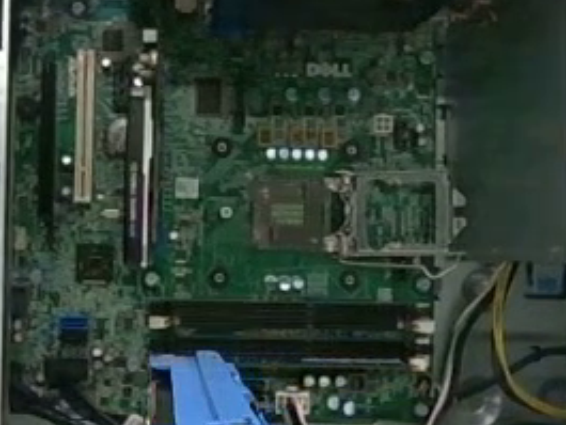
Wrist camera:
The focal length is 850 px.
camera to point (468,332) distance pls
A rough figure will do.
50 cm
How far is point (338,400) located from point (306,257)? A rough figure will do.
8 cm
depth from camera for point (274,48)
A rough figure will do.
49 cm
Estimate the distance from the camera to point (306,257). A rough figure will do.
49 cm
Which is at a greater distance from the camera, point (150,176) or point (338,400)?
Point (338,400)
From where this photo was taken, how far away is point (84,315)? A rough figure will do.
47 cm
Point (30,325) — depth? A rough figure will do.
46 cm
From point (274,48), how far is point (84,315)? A rough figure will do.
19 cm
